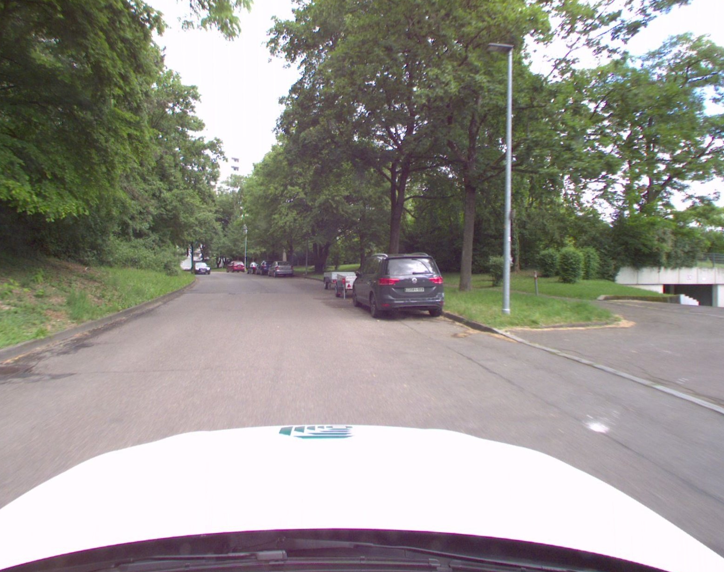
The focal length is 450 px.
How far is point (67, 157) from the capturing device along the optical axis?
35.2 ft

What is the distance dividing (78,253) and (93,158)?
6.03 meters

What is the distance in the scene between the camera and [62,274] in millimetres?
13794

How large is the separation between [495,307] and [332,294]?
29.5 feet

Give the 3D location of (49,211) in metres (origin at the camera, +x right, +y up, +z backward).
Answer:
(-7.43, 1.72, -9.78)

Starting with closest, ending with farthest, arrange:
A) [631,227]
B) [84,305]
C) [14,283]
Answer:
[14,283] → [84,305] → [631,227]

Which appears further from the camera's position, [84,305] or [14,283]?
[84,305]

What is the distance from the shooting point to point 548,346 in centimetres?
764

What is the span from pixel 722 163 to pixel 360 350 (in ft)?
107

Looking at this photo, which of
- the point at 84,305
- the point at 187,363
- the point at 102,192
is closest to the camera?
the point at 187,363

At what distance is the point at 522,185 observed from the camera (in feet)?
75.8

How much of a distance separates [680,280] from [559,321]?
29.8 meters

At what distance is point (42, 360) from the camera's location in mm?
6670

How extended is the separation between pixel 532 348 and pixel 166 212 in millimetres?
27587

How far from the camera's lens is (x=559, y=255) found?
29.0m

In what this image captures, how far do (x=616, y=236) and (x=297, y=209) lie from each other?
73.1ft

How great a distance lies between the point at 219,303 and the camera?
51.8 ft

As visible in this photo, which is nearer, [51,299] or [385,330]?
[385,330]

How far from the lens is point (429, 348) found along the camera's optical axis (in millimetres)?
7836

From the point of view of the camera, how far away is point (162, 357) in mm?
6941

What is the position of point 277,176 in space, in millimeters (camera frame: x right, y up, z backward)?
(-7759, 9599, -39006)

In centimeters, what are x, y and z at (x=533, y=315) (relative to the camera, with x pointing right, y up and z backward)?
(353, -59, -1017)

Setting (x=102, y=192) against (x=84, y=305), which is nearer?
(x=84, y=305)
